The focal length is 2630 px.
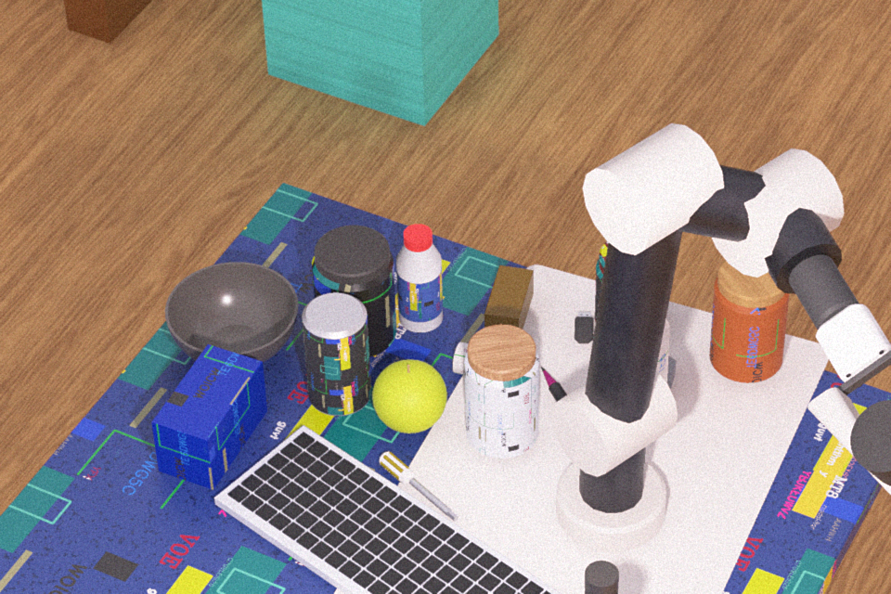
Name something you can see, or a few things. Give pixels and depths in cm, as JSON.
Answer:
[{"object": "jar", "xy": [747, 326], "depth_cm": 268.5}]

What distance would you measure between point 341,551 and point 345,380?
199 mm

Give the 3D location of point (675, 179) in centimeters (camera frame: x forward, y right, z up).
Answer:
(224.6, 19.6, 10.0)

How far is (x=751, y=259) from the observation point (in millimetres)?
2319

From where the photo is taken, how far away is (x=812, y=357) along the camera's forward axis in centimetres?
277.6

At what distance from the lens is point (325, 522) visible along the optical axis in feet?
8.552

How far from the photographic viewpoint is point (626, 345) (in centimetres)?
239.8

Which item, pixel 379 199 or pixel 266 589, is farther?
pixel 379 199

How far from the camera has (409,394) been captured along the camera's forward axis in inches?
104.78

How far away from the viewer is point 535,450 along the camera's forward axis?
8.823ft

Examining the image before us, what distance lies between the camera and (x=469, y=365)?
2621 millimetres

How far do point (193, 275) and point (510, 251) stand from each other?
4.130 ft

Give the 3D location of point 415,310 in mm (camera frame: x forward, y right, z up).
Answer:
(2794, -32, -14)

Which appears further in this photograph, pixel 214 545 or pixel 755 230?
pixel 214 545

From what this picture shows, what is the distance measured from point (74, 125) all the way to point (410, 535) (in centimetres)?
182.0

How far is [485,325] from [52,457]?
0.476 metres

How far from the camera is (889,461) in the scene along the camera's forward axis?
205.5 cm

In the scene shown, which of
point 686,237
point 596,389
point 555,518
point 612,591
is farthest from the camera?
point 686,237
